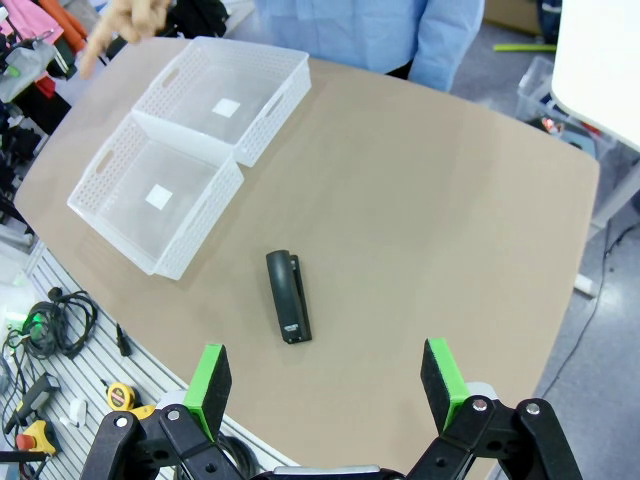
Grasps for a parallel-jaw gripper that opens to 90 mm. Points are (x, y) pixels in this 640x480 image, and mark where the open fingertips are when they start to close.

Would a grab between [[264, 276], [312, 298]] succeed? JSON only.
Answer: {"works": true}

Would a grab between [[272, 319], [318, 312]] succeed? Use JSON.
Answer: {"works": true}

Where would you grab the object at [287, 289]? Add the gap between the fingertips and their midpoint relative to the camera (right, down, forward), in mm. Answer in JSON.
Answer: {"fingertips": [[271, 303], [310, 295]], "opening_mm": 53, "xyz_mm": [-38, 68, 462]}

